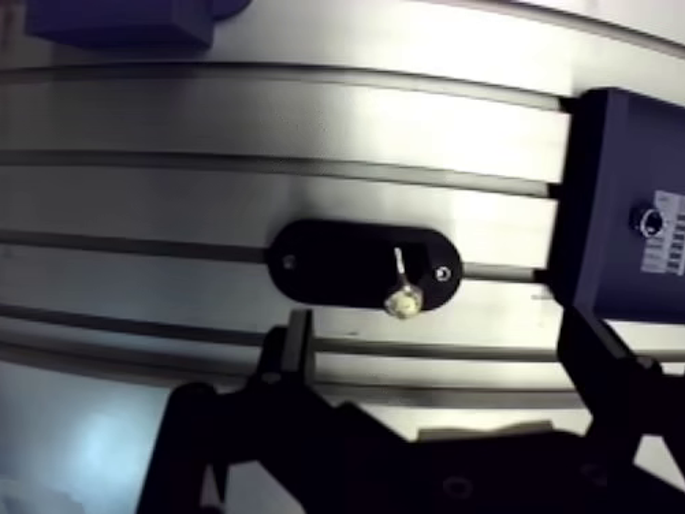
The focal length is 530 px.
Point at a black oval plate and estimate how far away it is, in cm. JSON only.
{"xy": [323, 260], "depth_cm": 27.6}
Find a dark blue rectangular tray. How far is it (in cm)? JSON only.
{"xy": [610, 164], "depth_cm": 24.4}
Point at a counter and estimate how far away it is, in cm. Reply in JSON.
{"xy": [250, 122], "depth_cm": 26.7}
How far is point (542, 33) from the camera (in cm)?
25.5
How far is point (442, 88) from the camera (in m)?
0.271
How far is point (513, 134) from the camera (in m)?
0.271
